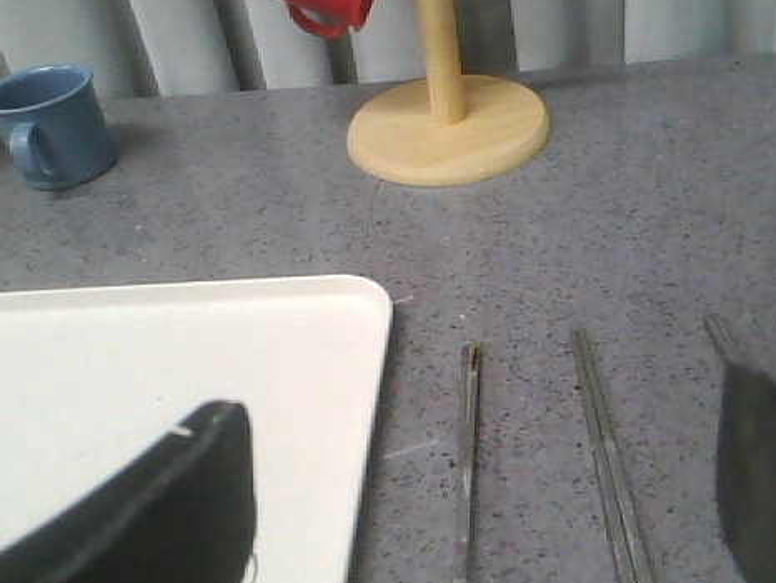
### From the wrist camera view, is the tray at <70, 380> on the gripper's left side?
Yes

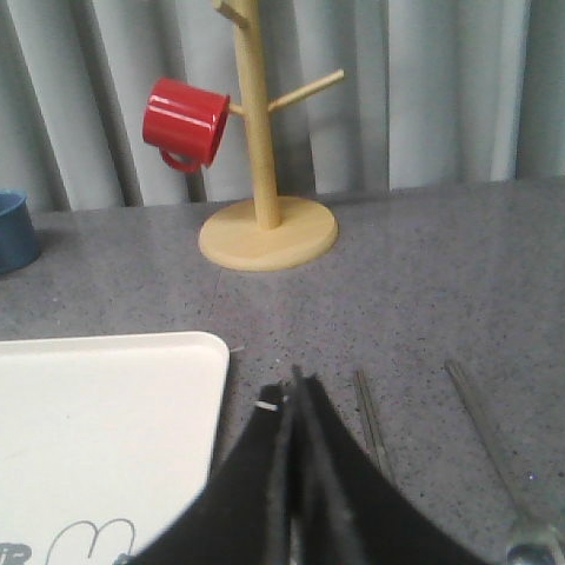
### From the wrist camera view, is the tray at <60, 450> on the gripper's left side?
Yes

